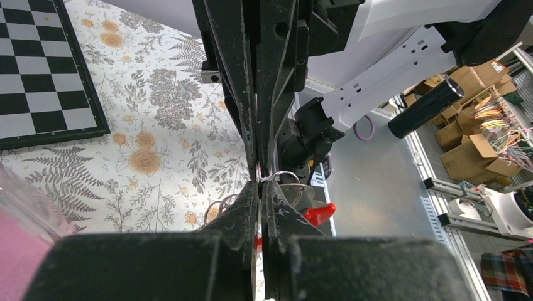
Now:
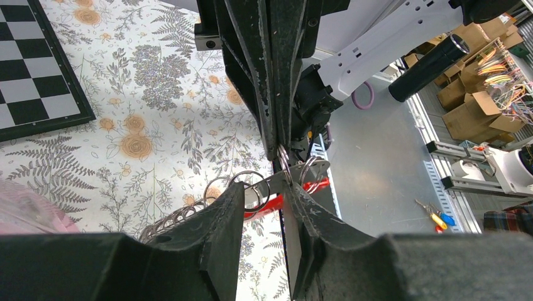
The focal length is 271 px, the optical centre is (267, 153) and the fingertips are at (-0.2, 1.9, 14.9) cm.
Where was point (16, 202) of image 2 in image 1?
[31, 204]
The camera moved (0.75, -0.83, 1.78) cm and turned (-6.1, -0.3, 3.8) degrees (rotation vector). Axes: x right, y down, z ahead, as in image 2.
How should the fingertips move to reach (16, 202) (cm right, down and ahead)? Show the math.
Match in image 1: (31, 204)
Lens distortion: small
Without the rotation = (31, 204) rotated by (6.1, 0.3, -3.8) degrees = (40, 190)
Shift in x = 40 - 16 = 24 px
Pixels from centre = 40 - 267 = -227 px
Depth = (focal length * move right - pixels from centre * move ahead) / shift = (271 * 0.75 - (-227) * 1.78) / 24 = (203.25 - (-404.06)) / 24 = 607.31 / 24 = 25.3 cm
Right of the camera ~ -23.8 cm
Down from the camera ~ 4.6 cm
Offset = (right, down, depth) - fingertips = (-23.8, 4.6, 25.3) - (-0.2, 1.9, 14.9) = (-23.6, 2.7, 10.4) cm
Between the fingers? no
